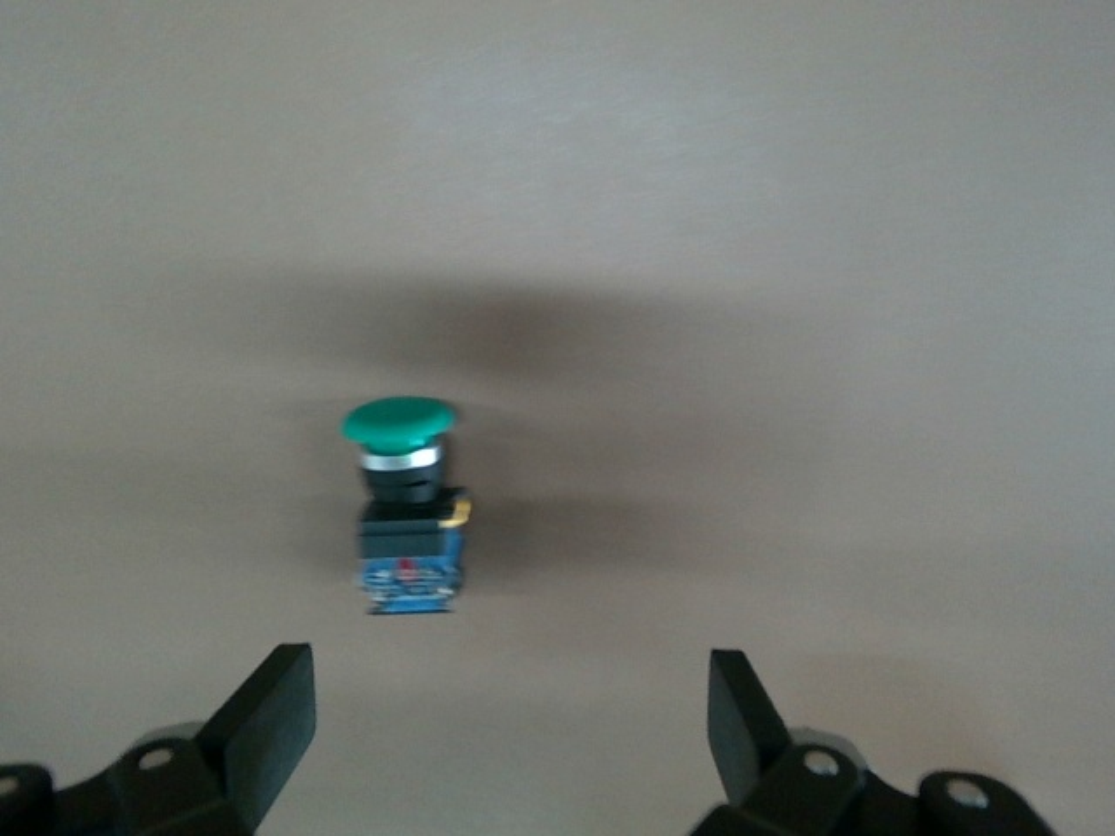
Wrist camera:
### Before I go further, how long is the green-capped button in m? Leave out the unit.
0.038

